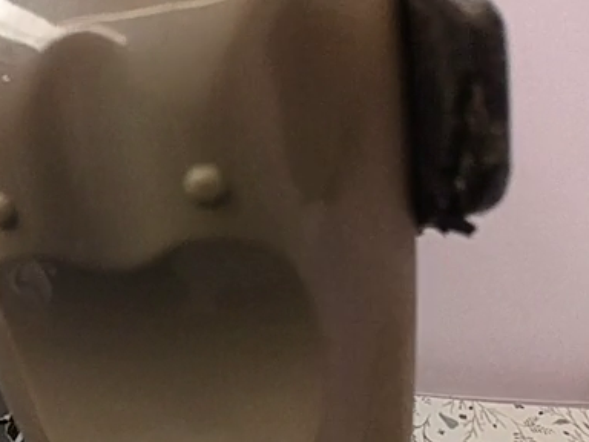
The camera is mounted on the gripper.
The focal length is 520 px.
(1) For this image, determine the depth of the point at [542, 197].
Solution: Approx. 63.3 cm
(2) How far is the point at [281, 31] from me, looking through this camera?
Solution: Approx. 3.8 cm
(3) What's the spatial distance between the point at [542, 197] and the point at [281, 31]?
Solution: Approx. 67.8 cm
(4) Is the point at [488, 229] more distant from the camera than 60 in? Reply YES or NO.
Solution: NO
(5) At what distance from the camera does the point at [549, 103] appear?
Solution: Approx. 58.8 cm
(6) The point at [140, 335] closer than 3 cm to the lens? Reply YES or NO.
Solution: NO
